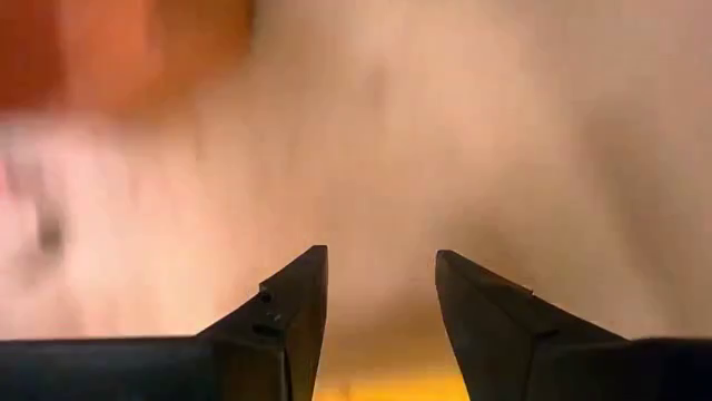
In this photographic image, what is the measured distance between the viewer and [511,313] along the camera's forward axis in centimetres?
6.8

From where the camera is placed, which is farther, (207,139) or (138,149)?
(138,149)

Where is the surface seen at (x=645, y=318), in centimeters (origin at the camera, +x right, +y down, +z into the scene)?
(12.5, 4.9, 15.5)

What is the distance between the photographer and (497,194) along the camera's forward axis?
0.177 m

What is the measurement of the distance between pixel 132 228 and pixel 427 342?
0.238 metres

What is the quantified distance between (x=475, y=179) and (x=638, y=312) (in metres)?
0.091

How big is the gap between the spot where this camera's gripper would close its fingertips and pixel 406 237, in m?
0.088

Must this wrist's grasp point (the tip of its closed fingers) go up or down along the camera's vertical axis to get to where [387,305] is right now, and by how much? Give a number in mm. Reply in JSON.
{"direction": "down", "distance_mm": 37}

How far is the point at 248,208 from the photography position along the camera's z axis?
23.6 cm

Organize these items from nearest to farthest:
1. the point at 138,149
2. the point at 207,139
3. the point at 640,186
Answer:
the point at 640,186
the point at 207,139
the point at 138,149

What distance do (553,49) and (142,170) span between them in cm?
28.2

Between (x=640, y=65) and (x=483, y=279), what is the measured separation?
0.139 metres

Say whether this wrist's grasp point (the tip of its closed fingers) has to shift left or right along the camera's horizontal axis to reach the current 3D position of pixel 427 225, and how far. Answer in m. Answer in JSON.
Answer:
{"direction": "right", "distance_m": 0.026}

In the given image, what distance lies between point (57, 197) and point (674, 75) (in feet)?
1.436

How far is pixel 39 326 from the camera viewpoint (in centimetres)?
33.6

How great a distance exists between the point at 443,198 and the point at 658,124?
96mm

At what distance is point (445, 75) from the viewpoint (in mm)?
185

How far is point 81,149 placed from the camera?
302 mm

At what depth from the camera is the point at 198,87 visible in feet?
0.818

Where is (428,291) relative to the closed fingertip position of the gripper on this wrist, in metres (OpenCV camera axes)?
(0.027, 0.027, 0.082)

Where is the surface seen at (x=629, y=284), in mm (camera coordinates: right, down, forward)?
(119, 35, 157)

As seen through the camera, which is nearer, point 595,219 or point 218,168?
point 595,219

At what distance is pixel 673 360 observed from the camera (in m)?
0.037

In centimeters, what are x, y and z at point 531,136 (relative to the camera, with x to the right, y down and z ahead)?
(8.2, -3.2, 17.1)

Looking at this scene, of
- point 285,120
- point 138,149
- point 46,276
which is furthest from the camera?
point 46,276

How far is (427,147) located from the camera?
19.0cm

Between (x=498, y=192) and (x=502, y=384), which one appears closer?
(x=502, y=384)
